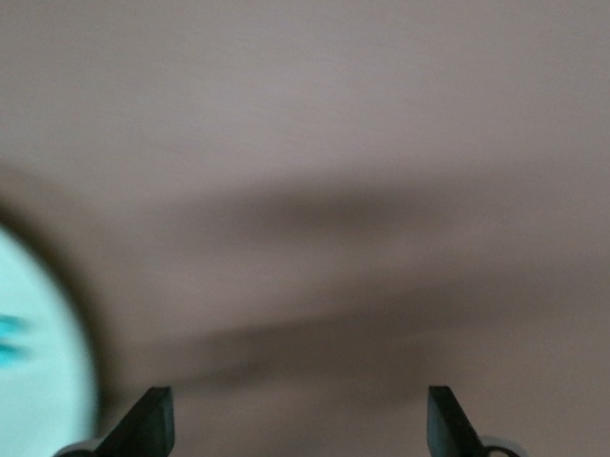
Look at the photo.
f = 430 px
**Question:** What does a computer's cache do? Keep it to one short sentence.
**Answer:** It keeps frequently used data close at hand so it can be accessed faster.

**Question:** Looking at this photo, what's the depth of the green plate @ 36,328? (Unit: cm) Round it.
**Answer:** 22

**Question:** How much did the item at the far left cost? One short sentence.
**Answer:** I can't tell its price from a photo.

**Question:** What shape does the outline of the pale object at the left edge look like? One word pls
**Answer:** Round

**Question:** need distance the spot at pixel 225,302 to the spot at pixel 453,265
(Unit: cm) Round it.
**Answer:** 12

**Question:** distance camera the spot at pixel 597,371
(Unit: cm) Round it.
**Answer:** 22

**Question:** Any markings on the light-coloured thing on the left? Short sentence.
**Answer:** Yes, it has blurry teal marks near the left edge of the photo.

